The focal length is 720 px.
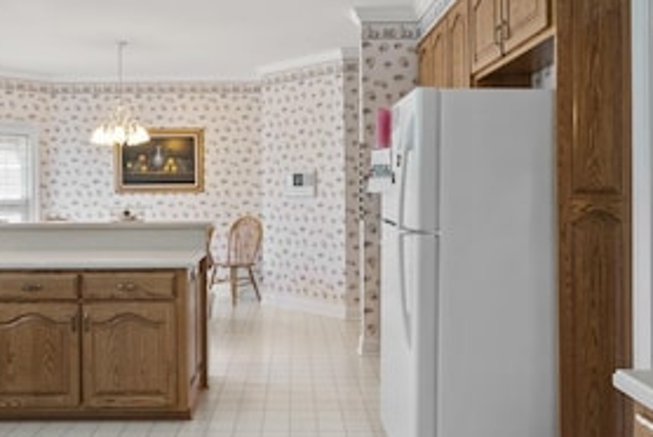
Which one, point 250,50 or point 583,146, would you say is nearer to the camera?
point 583,146

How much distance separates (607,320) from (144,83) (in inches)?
257

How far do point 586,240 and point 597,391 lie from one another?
542mm

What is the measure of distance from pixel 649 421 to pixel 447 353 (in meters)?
1.28

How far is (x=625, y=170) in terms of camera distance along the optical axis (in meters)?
2.61

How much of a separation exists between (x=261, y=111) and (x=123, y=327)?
15.1 feet

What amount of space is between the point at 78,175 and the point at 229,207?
178cm

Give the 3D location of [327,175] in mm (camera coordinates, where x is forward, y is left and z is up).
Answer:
(7031, 4, 438)

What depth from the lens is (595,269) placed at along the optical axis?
266 centimetres

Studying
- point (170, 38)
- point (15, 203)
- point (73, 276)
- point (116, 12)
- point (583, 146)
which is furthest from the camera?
point (15, 203)

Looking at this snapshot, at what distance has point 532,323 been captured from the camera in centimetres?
272

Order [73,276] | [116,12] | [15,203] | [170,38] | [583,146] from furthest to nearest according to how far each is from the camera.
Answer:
[15,203], [170,38], [116,12], [73,276], [583,146]

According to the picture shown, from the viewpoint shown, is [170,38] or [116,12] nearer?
[116,12]

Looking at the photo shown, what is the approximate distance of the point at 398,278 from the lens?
2969 mm

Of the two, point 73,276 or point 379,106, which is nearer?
point 73,276

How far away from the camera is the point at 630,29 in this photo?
2.57 metres

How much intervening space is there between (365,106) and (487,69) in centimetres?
195

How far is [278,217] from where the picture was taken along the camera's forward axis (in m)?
7.61

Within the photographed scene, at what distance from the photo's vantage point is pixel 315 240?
710 centimetres

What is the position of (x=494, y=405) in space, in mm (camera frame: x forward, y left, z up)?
(2733, -613, -684)

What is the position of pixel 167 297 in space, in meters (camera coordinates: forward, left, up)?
(3.74, 0.84, -0.41)

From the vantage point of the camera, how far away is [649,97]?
2.49 meters

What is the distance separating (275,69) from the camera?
748cm
